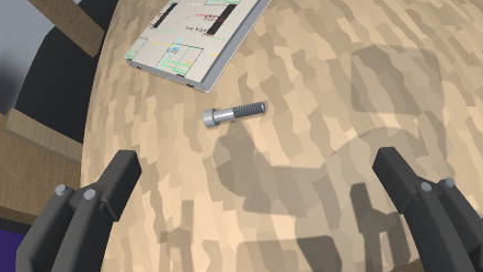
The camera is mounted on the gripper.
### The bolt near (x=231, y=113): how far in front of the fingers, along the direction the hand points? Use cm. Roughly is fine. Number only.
10

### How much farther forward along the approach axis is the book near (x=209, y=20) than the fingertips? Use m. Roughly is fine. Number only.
0.19

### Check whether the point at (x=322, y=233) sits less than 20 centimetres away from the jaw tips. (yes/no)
Yes

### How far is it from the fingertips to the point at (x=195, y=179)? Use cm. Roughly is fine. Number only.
11

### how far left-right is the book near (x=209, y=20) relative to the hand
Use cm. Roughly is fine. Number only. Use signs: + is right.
-5

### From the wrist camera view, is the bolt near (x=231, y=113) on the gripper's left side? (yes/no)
Yes

